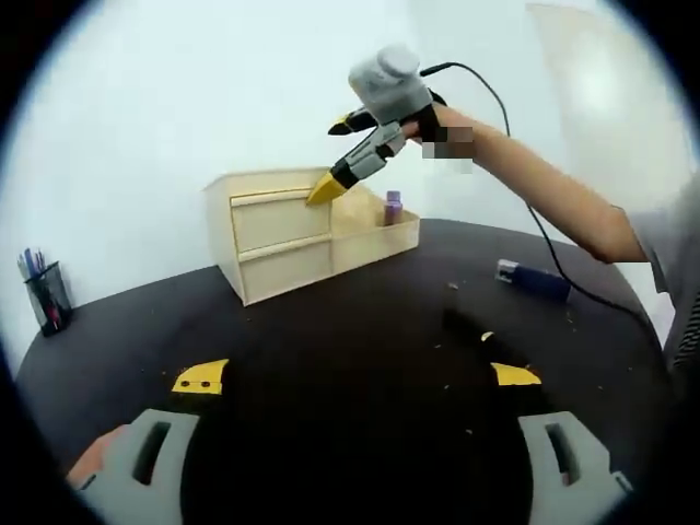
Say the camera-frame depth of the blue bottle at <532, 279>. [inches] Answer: 9.7 in
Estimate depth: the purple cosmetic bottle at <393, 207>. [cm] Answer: 42.3 cm
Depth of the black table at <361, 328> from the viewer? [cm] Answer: 20.2 cm
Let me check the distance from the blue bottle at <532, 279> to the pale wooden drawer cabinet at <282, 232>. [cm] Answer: 32.7 cm
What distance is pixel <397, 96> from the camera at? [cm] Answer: 17.0 cm
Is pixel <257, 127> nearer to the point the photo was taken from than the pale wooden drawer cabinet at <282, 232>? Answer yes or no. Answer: no
